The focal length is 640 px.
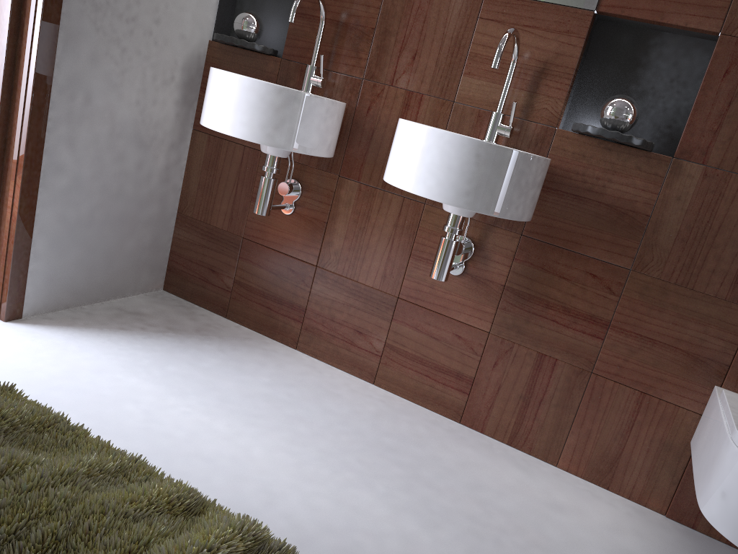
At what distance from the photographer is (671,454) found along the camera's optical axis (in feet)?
5.86

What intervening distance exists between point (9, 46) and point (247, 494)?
1.34m

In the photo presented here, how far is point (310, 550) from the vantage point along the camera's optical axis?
130 centimetres

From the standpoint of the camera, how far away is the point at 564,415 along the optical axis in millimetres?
1900

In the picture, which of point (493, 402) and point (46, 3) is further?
point (493, 402)

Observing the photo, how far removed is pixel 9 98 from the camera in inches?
69.6

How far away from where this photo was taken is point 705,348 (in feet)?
5.63

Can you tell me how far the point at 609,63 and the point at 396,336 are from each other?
104 cm

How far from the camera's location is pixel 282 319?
228cm

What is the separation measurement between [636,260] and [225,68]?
150 cm

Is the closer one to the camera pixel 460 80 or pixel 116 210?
pixel 460 80

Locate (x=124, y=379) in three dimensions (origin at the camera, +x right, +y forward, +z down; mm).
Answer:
(-676, 1765, 284)

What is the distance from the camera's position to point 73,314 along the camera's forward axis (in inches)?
81.8

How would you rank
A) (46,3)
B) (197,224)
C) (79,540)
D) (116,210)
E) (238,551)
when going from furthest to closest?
(197,224) > (116,210) > (46,3) > (238,551) > (79,540)

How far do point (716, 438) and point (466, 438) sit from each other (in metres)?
0.71

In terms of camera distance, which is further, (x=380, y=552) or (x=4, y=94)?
(x=4, y=94)

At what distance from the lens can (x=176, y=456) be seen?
149 centimetres

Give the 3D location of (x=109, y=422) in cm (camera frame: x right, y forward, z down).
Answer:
(-63, 155, 35)

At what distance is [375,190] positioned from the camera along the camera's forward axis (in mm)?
2069

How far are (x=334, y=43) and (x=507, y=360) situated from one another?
3.76 ft

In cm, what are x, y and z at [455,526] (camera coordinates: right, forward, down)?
(21, 151, 59)

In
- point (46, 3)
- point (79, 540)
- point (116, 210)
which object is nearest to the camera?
point (79, 540)

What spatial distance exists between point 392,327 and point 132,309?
920 millimetres
